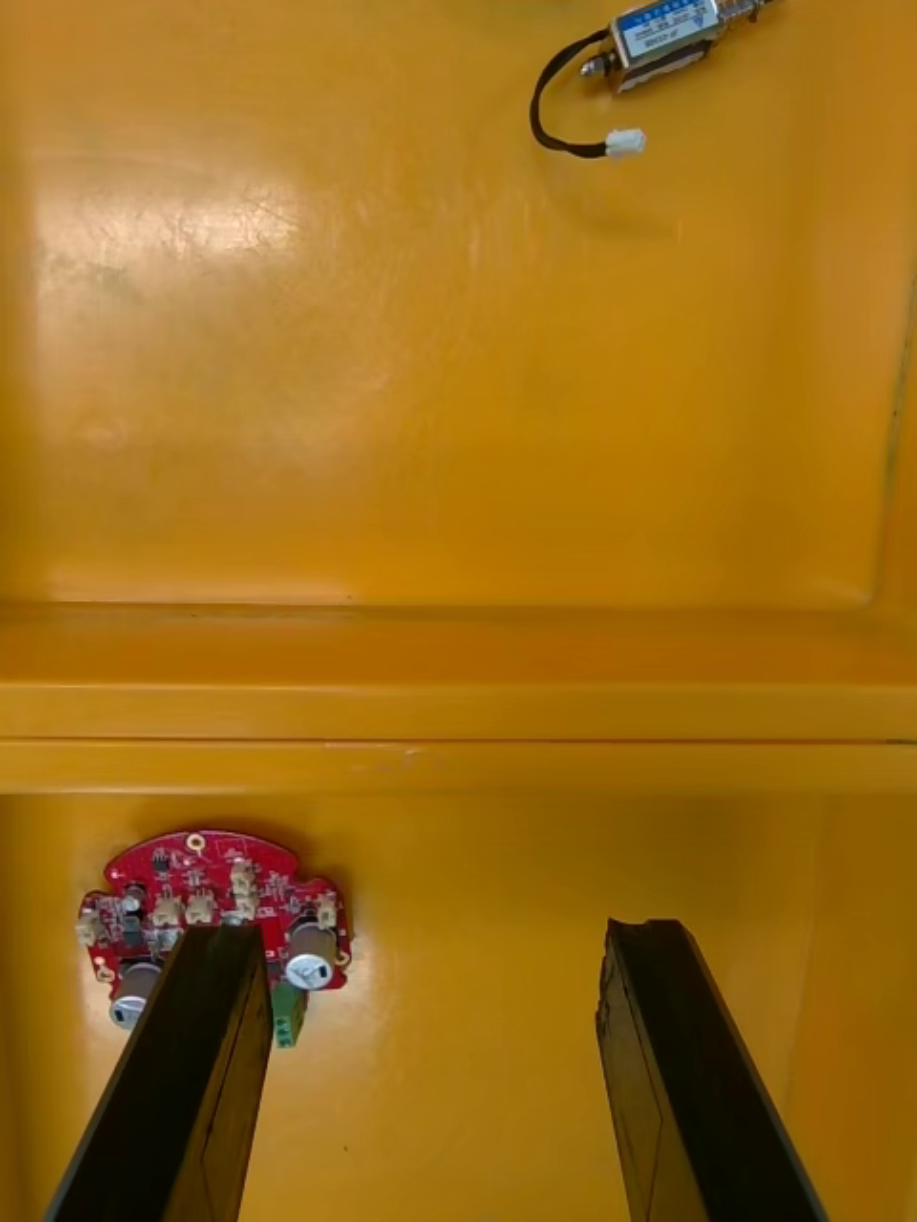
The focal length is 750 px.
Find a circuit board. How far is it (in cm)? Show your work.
Position in the image: (151, 898)
Opposite edges: (78, 916), (342, 907)
Size in the image = √((342 − 78)² + (916 − 907)²) = 264 px
Physical size ≈ 9.0 cm
Distance = focal length × physical size ÷ size in the image = 750 × 9.0 ÷ 264 = 25.6 cm
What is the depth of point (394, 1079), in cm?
28.8
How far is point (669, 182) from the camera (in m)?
0.225
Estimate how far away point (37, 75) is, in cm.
21.3
